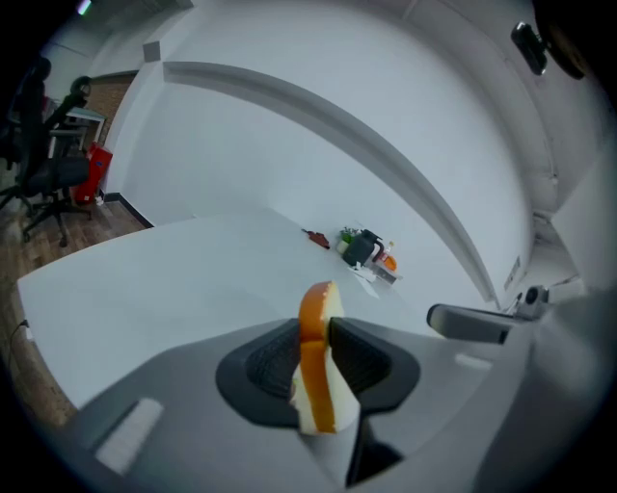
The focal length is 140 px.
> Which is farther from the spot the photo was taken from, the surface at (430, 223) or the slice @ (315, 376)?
The surface at (430, 223)
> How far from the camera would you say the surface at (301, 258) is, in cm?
45.1 cm
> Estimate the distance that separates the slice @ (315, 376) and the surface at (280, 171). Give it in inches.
36.7 in
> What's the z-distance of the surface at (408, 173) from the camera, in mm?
797 mm
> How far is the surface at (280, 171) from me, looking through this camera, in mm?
816 mm
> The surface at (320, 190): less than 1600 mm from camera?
Yes
